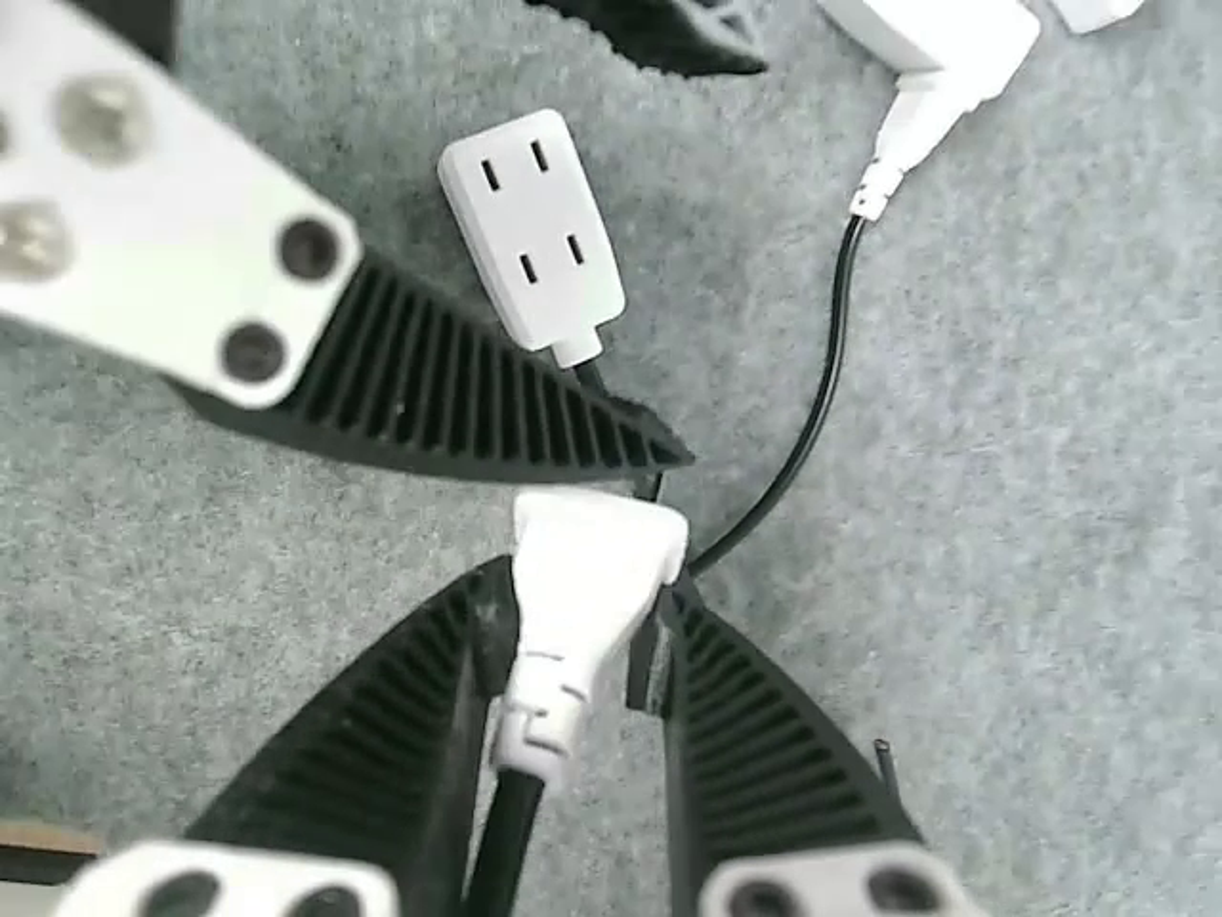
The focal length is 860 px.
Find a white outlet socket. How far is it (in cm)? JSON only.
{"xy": [529, 224], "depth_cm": 19.7}
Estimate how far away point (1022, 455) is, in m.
0.271
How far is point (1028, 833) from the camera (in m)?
0.298
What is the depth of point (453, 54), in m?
0.205
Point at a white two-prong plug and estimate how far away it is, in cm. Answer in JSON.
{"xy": [590, 574], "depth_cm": 11.5}
